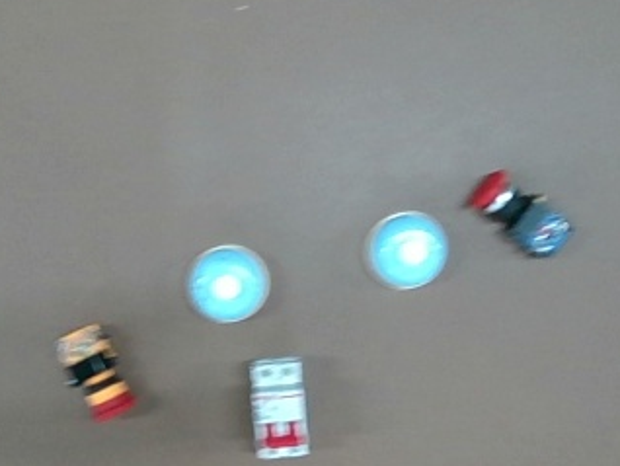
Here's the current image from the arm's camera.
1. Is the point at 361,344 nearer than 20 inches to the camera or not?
No
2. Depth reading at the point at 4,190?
Roughly 24.7 inches
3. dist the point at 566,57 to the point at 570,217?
Roughly 5.2 inches
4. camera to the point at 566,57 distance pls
Roughly 25.3 inches
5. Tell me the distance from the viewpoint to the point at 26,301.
Roughly 24.8 inches
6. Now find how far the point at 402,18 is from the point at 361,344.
Roughly 10.8 inches
